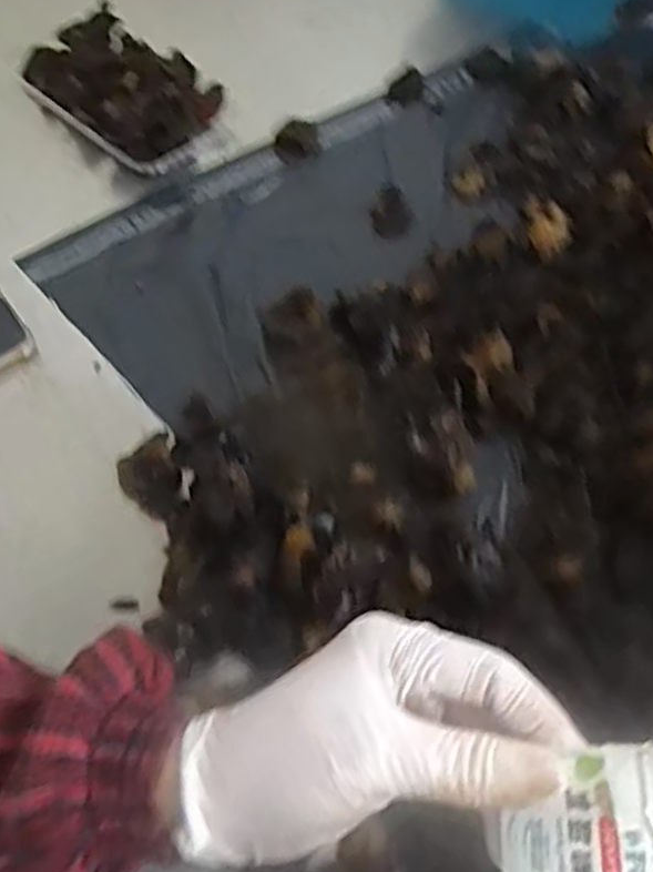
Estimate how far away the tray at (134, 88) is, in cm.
74.4
